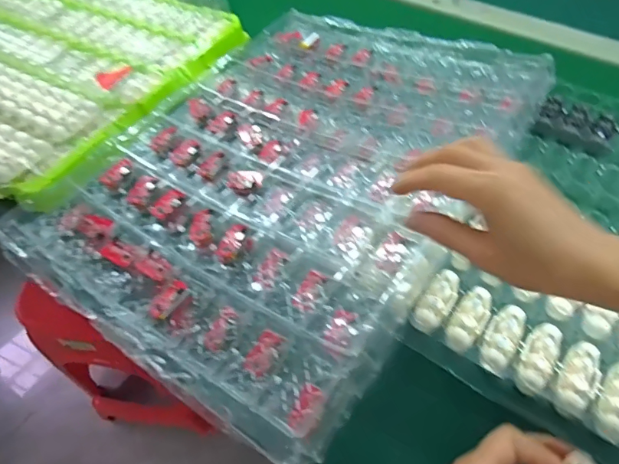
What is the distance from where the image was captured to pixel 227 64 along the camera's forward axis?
1.926 ft

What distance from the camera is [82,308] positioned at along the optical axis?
1.327 ft

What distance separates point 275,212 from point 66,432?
1.173m

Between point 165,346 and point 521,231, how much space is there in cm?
28.4

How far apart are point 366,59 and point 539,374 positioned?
0.412 metres

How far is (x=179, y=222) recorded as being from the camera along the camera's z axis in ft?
1.441

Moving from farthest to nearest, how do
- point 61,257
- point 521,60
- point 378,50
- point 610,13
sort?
point 610,13
point 378,50
point 521,60
point 61,257

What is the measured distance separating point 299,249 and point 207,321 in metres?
0.102

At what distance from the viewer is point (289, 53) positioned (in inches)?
23.70

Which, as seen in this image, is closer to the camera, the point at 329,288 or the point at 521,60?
the point at 329,288

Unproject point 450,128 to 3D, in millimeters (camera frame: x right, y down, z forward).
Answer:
(145, -107, 442)

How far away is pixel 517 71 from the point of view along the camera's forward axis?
479 mm

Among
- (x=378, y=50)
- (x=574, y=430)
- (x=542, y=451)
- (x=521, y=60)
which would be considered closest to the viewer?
(x=542, y=451)

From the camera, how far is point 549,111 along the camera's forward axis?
0.512 metres

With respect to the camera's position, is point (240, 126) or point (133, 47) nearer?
point (240, 126)

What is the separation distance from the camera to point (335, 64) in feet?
1.838

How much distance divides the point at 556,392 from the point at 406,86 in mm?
361

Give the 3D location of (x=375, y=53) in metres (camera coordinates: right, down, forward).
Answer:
(0.087, -0.236, 0.570)

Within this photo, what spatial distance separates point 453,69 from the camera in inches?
20.35

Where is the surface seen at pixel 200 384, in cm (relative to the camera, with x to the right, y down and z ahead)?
(-8.6, 12.1, 34.8)

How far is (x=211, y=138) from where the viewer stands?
50.5 centimetres

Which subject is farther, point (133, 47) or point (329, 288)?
point (133, 47)

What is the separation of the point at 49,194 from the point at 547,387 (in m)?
0.510
